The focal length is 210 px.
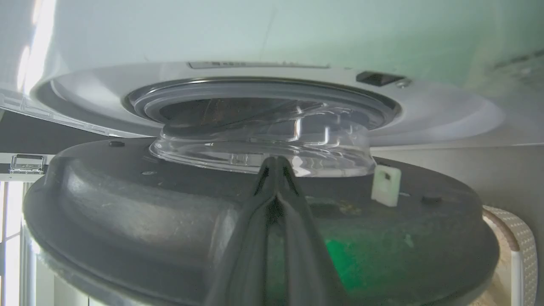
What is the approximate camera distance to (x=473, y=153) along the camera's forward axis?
1.427 feet

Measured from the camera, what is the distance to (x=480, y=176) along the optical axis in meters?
0.423

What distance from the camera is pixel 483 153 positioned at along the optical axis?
41.7 centimetres
